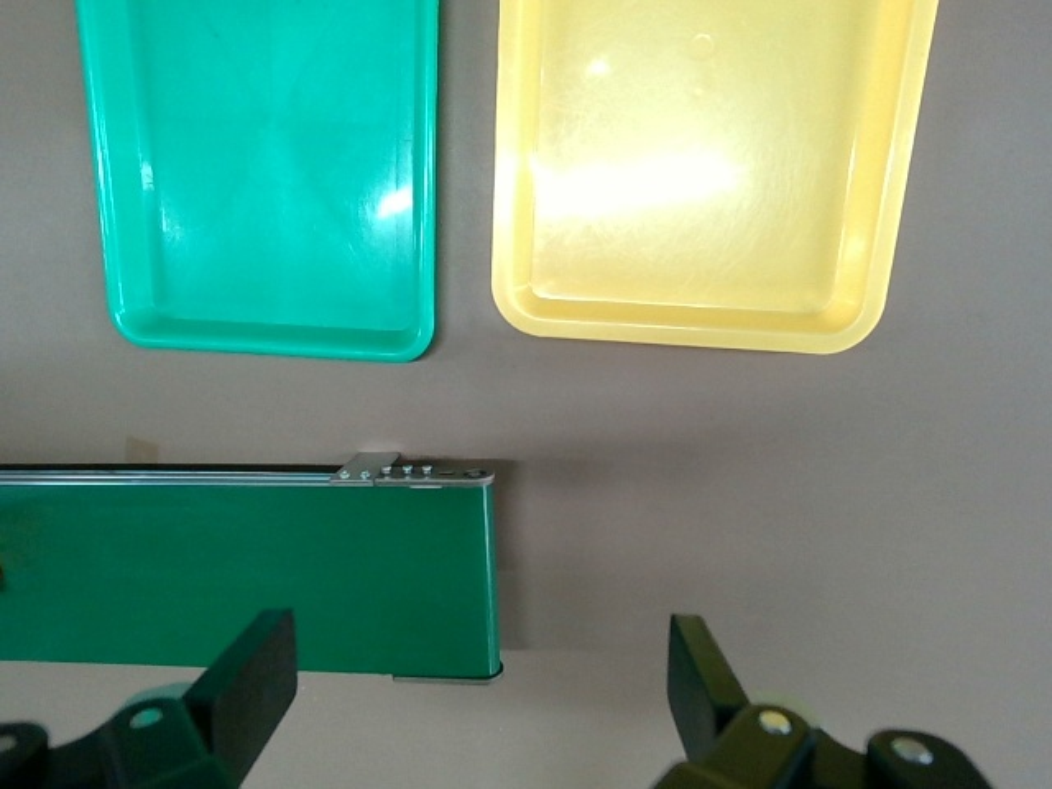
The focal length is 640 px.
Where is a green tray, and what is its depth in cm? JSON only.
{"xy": [265, 130], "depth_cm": 46.2}
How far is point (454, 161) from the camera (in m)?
0.45
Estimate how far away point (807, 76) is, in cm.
41.8
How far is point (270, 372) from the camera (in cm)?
50.4
